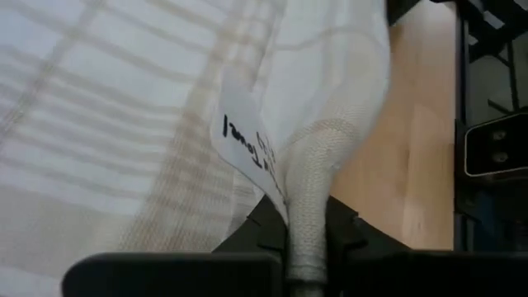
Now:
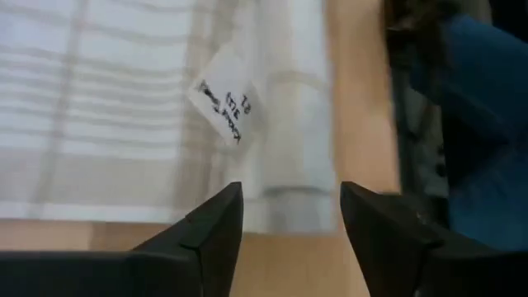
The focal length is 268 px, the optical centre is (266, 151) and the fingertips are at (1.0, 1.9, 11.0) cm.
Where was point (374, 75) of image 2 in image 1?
[439, 203]
